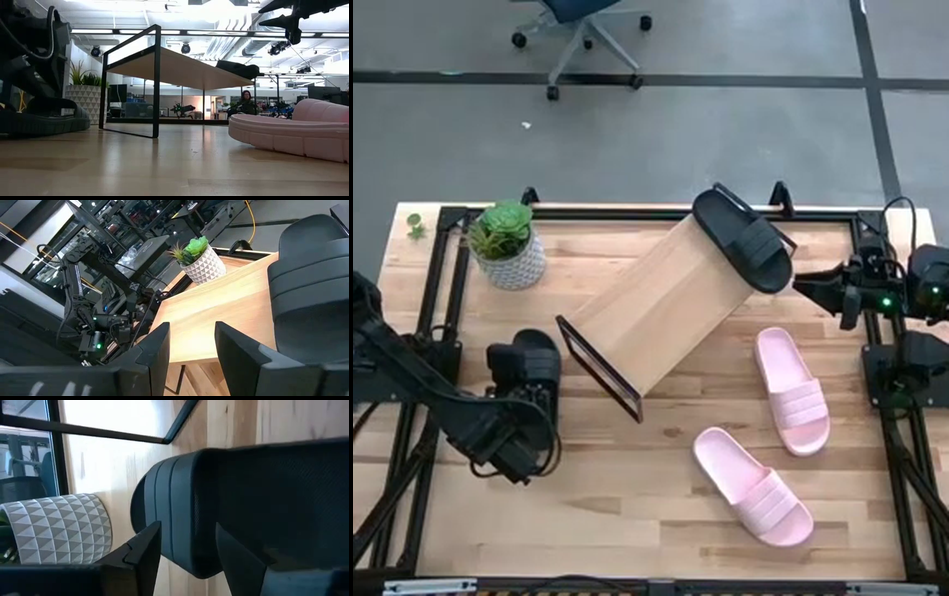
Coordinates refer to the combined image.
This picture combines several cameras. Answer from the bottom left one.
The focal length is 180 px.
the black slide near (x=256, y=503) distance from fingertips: 5cm
